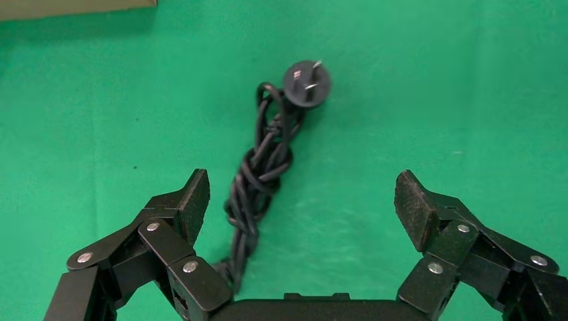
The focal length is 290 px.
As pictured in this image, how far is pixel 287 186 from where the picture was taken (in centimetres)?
25.8

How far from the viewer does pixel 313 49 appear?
0.243m

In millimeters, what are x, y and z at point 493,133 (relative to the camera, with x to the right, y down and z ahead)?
(167, -24, 231)

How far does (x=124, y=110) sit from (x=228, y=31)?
12.4 cm

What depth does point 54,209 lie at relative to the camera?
11.61 inches

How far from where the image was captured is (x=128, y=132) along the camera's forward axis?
277 mm

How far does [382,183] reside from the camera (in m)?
0.249

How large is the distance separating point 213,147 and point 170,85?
0.229 ft

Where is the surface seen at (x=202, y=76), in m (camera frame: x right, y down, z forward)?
(-0.074, -0.079, 0.263)

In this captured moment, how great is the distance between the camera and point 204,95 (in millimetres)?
264

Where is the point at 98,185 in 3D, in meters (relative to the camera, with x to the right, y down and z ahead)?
(-0.184, 0.021, 0.286)

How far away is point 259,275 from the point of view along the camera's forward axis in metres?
0.269

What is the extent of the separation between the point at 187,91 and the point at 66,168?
0.150 meters

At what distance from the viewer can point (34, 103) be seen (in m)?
0.288

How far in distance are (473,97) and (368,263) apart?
0.532 feet

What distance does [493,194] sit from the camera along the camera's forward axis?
0.771 ft

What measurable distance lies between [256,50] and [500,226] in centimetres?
25.1

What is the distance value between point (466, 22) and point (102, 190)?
1.164ft
